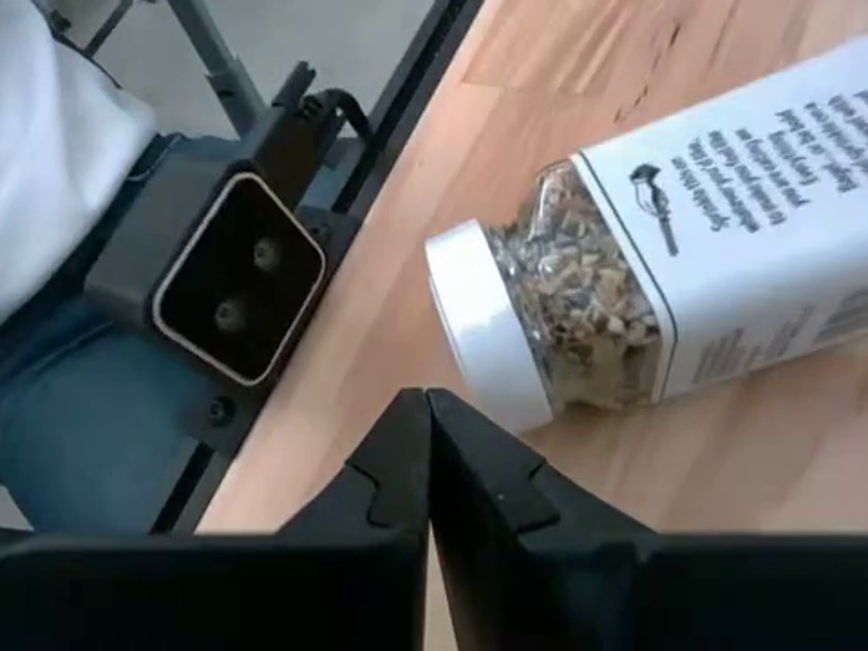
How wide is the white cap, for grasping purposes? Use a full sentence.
From the image, the width of the white cap is estimated at 1.3 centimeters.
